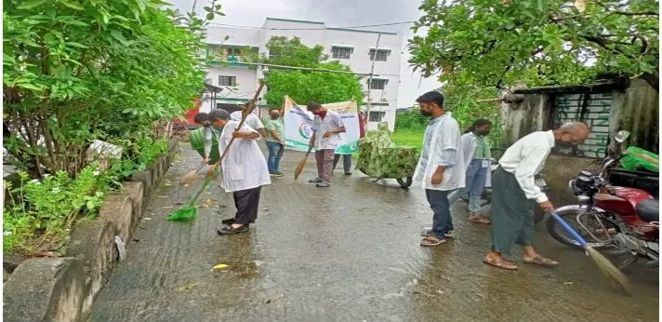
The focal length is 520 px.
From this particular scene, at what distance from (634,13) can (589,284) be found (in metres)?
2.24

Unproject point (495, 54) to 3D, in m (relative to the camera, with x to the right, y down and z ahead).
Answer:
(1.63, -1.06, 5.14)

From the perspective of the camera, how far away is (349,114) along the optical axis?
499 inches

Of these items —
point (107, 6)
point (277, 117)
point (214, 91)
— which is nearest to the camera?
point (107, 6)

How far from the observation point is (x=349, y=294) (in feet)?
12.3

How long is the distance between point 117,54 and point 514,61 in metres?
4.11

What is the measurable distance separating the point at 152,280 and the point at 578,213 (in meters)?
4.08

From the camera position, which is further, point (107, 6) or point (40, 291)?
point (107, 6)

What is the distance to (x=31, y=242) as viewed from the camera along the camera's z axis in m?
3.47

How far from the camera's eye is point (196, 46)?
606cm

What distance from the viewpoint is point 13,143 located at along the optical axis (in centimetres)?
434

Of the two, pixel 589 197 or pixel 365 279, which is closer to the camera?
pixel 365 279

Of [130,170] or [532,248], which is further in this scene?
[130,170]

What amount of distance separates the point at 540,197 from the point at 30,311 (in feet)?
11.6

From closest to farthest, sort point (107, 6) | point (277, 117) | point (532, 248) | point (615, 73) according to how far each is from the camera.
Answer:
1. point (107, 6)
2. point (532, 248)
3. point (615, 73)
4. point (277, 117)

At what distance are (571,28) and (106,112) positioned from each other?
4.19 meters

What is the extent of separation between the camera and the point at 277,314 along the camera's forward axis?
3.38 metres

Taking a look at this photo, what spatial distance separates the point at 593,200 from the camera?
5109 mm

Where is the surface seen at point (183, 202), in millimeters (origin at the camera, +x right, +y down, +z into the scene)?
(-2035, 571, 7148)

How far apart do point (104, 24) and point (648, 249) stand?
14.7 feet

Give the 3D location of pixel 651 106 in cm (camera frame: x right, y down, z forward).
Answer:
(427, -73, 690)

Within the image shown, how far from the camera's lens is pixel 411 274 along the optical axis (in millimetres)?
4293

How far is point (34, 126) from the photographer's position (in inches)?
178
